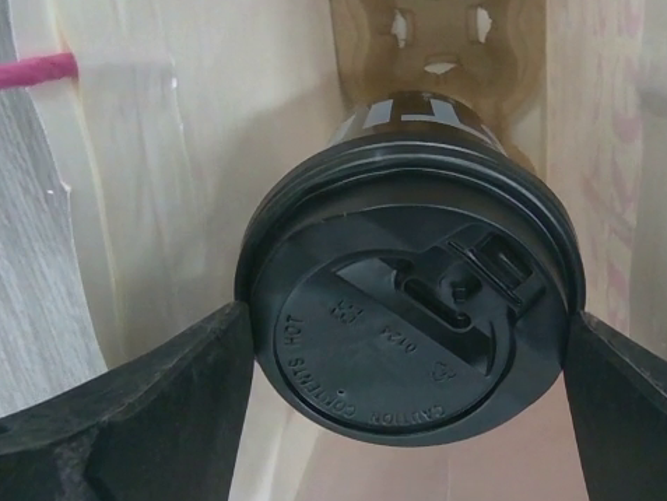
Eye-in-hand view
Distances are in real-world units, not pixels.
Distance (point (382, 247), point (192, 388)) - 5 cm
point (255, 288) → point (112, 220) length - 3 cm
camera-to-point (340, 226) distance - 13 cm
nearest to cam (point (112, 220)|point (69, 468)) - Point (69, 468)
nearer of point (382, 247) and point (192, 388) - Point (192, 388)
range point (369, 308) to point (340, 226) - 2 cm
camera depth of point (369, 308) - 14 cm
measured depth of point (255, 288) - 14 cm
